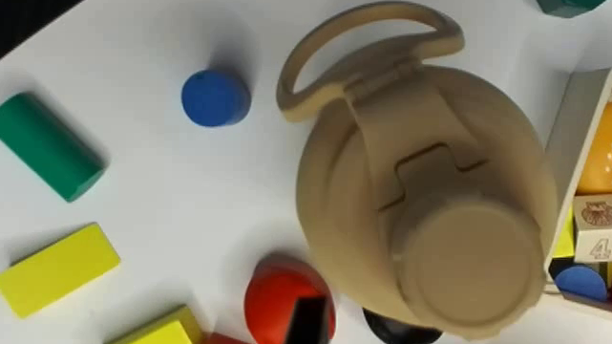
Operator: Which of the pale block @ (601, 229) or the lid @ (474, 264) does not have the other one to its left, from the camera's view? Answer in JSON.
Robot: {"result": "the lid"}
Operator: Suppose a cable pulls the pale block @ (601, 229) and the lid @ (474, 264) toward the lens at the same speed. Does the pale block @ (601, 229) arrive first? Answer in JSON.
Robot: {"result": "no"}
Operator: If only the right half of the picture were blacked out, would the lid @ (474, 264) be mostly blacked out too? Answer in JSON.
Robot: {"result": "yes"}
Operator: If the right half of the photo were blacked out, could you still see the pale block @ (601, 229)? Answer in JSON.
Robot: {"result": "no"}
